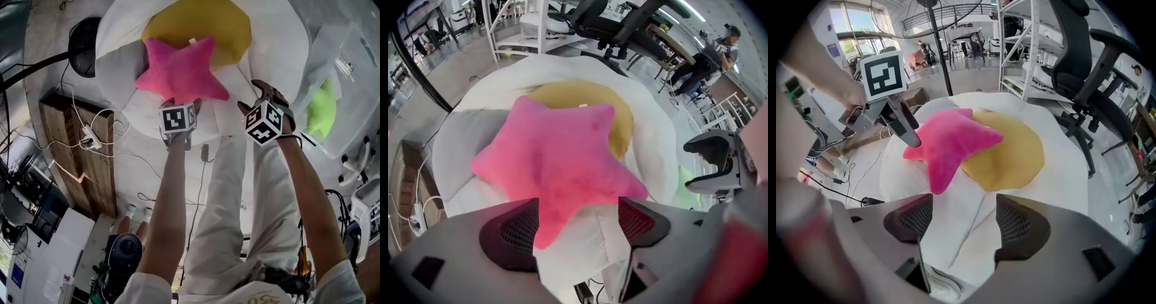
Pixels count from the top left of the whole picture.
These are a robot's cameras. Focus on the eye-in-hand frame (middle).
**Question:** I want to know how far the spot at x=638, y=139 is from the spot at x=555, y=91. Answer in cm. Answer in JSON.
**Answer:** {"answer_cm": 33.4}

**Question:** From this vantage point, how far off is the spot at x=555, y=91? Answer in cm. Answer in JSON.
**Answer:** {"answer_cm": 28.2}

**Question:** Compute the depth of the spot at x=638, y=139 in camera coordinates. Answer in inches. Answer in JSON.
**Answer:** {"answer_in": 12.2}

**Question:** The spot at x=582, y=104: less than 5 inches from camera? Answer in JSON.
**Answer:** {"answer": false}

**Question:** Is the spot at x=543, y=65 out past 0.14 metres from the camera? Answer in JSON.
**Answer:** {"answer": true}

